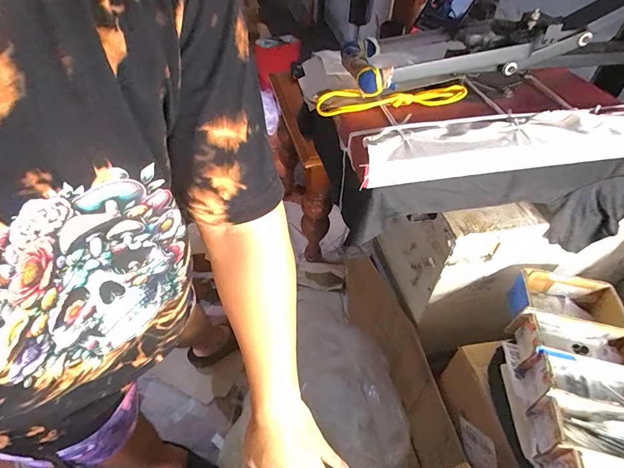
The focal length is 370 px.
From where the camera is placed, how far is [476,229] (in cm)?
62.8

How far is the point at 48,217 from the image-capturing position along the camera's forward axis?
21.6 cm

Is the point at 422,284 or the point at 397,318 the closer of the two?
the point at 422,284

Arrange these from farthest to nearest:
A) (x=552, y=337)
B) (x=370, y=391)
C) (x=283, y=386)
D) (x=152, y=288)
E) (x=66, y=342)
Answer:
(x=370, y=391)
(x=552, y=337)
(x=283, y=386)
(x=152, y=288)
(x=66, y=342)

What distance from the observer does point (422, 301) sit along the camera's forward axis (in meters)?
0.78

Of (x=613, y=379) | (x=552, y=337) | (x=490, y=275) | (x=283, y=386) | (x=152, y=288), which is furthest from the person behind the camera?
(x=490, y=275)

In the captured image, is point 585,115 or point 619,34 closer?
point 585,115

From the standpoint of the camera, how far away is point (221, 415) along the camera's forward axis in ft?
3.72

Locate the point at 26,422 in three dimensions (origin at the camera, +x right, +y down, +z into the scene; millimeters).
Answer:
(-304, 200, 385)

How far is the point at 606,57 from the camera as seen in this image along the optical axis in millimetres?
669

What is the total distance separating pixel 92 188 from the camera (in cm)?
22.0

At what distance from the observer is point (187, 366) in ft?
3.88

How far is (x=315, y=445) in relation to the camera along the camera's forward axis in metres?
0.45

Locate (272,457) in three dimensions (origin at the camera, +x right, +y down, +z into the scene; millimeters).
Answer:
(-45, 252, 419)

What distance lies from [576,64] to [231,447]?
3.773 ft

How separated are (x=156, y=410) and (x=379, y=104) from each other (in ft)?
3.57

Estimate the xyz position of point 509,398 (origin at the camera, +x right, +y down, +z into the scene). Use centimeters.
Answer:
(30.6, 25.4, 58.7)

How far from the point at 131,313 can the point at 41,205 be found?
0.500 ft

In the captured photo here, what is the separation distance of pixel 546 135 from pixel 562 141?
0.090 feet

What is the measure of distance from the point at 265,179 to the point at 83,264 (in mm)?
152

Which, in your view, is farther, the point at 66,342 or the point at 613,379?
the point at 613,379

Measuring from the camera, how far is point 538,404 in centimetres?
54.7

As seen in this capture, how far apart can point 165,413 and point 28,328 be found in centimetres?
106.1
